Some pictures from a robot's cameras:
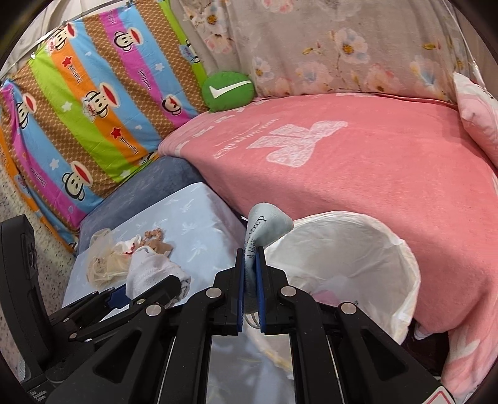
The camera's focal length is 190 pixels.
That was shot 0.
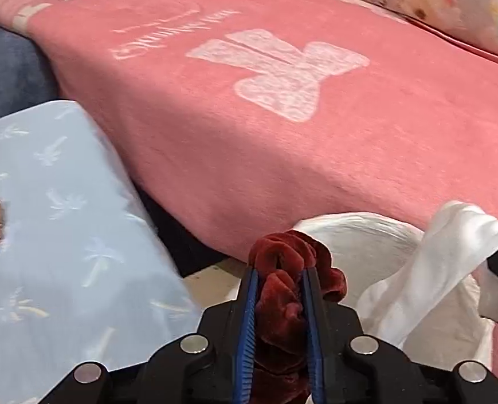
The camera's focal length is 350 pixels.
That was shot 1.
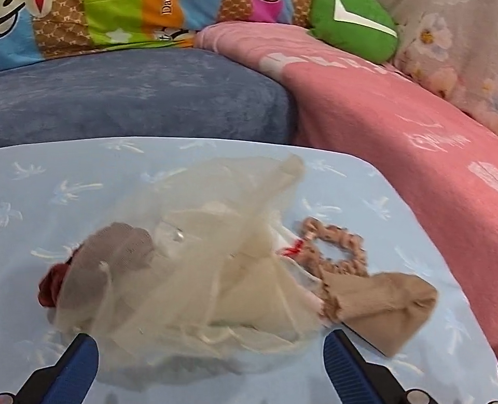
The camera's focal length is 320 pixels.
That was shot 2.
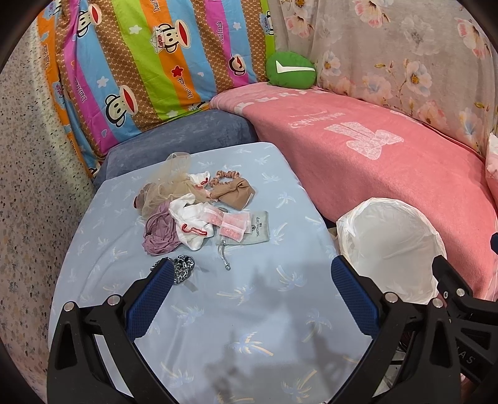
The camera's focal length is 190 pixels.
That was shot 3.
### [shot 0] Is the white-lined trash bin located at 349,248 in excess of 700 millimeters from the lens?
No.

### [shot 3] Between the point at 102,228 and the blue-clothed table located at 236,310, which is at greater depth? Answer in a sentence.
Of the pair the point at 102,228 and the blue-clothed table located at 236,310, the one farther out is the point at 102,228.

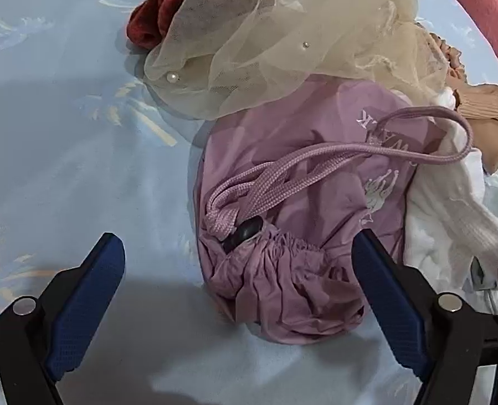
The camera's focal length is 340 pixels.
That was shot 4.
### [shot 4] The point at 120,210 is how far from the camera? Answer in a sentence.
The point at 120,210 has a depth from the camera of 138 millimeters.

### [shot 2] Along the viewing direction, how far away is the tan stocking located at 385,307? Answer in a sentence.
From where the picture was taken, the tan stocking located at 385,307 is about 205 millimeters away.

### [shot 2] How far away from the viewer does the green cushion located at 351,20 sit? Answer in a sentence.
In camera coordinates, the green cushion located at 351,20 has a depth of 986 millimeters.

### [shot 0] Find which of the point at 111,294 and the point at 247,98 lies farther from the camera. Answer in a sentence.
For the point at 111,294 versus the point at 247,98, the deeper object is the point at 247,98.

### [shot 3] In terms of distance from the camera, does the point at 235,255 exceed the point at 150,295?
Yes.

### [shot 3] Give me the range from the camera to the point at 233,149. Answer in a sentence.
In camera coordinates, the point at 233,149 has a depth of 596 millimeters.

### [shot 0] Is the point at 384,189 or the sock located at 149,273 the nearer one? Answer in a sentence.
Of the point at 384,189 and the sock located at 149,273, the shallower in depth is the sock located at 149,273.

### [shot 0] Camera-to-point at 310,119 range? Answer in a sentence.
As far as I can tell, the point at 310,119 is 569 millimeters from the camera.

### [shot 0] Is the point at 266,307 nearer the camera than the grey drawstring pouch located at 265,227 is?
Yes.

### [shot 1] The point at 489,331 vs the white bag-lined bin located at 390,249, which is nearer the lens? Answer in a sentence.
Between the point at 489,331 and the white bag-lined bin located at 390,249, the one that comes first in depth is the point at 489,331.

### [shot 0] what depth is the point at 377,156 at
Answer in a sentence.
The camera's distance to the point at 377,156 comes out to 325 millimeters.

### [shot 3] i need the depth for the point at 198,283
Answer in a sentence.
The distance between the lens and the point at 198,283 is 280 millimeters.

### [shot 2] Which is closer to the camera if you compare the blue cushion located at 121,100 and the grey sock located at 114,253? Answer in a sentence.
Depth-wise, of the blue cushion located at 121,100 and the grey sock located at 114,253, the nearer is the grey sock.

